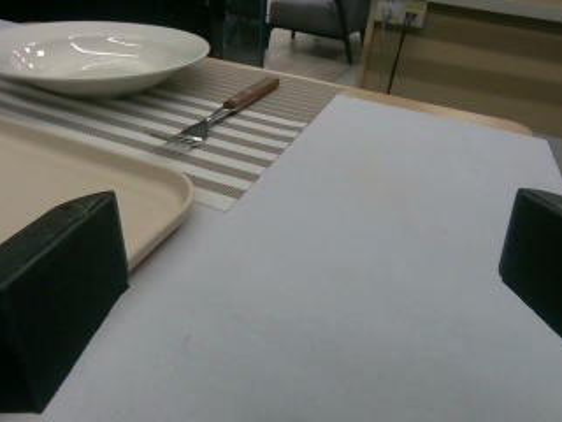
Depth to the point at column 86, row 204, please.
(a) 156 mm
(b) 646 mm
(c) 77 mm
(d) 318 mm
c
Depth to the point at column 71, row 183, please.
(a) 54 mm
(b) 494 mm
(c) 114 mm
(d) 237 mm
d
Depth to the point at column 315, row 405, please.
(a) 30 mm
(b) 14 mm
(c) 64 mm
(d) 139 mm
d
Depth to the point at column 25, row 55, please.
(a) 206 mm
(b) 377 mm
b
